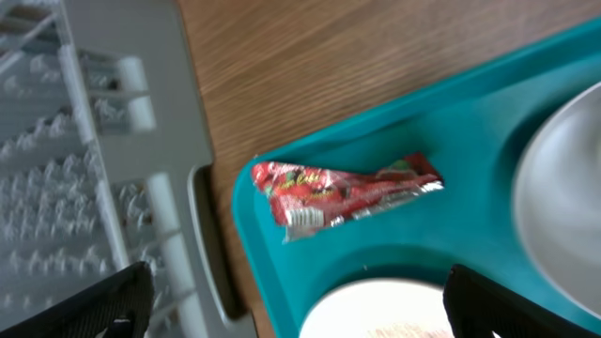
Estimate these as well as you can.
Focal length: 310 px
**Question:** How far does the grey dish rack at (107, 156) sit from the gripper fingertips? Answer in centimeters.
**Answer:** Roughly 18.3 centimeters.

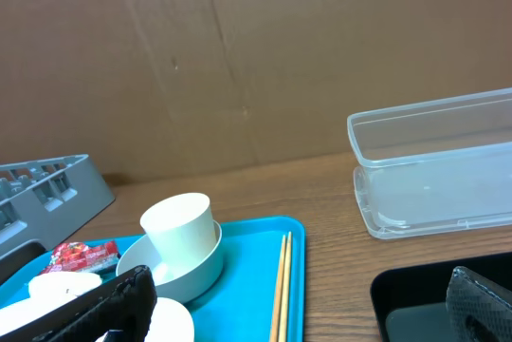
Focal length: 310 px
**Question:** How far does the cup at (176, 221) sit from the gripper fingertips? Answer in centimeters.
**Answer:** Roughly 28.3 centimeters.

